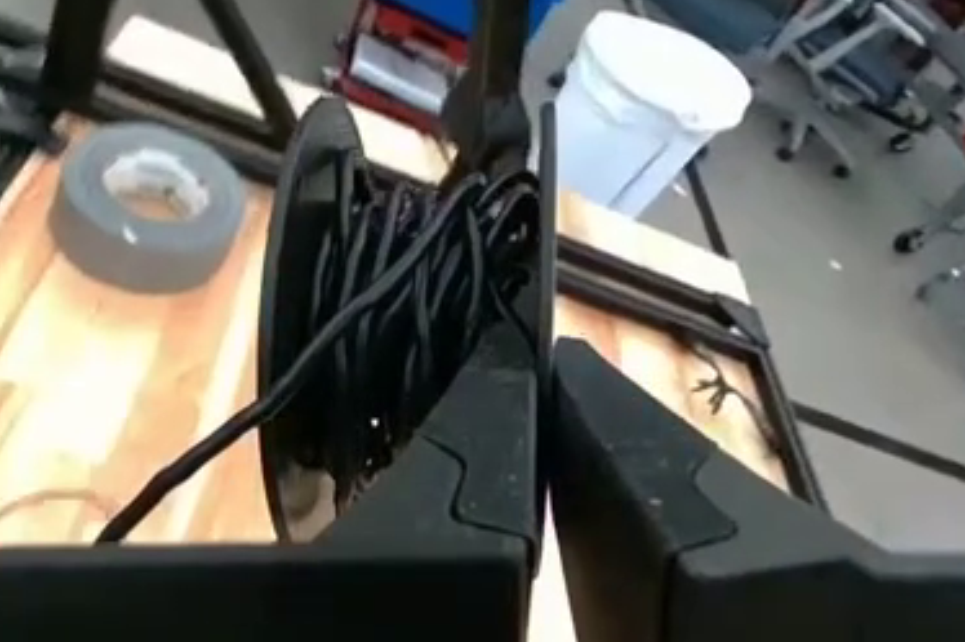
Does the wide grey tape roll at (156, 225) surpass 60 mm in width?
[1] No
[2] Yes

2

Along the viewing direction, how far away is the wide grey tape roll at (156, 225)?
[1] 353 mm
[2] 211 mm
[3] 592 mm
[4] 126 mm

3

